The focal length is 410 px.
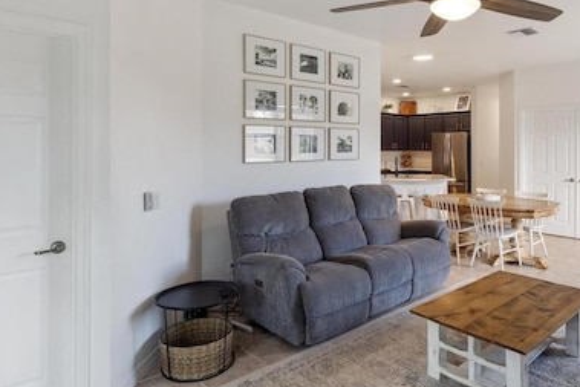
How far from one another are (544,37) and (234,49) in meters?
3.35

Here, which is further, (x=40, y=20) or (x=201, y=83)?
(x=201, y=83)

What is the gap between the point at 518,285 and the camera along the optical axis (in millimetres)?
2655

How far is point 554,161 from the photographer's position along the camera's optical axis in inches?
222

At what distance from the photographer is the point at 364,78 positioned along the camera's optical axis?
4606 mm

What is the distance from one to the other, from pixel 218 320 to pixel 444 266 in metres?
2.05

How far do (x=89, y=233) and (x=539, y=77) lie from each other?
20.0 feet

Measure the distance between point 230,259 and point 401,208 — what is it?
2.99m

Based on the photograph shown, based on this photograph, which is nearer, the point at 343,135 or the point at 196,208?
the point at 196,208

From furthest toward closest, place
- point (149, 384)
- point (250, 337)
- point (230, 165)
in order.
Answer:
point (230, 165) → point (250, 337) → point (149, 384)

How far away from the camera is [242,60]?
373 centimetres

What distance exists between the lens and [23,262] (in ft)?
7.35

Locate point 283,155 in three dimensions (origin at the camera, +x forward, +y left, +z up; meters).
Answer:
(4.06, 0.03, 0.38)

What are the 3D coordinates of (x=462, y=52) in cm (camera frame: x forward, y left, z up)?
(490, -223, 181)

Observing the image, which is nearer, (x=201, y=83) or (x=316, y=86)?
(x=201, y=83)

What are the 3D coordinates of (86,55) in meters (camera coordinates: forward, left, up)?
(2.18, 0.99, 0.70)

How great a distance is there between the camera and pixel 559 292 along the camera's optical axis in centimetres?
249

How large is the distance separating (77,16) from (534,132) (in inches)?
240

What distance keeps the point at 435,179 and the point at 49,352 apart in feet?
16.8

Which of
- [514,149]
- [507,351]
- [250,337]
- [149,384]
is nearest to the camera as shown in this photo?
[507,351]

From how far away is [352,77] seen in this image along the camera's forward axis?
14.7 ft

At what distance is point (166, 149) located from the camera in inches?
119

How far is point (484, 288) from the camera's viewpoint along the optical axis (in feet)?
8.69
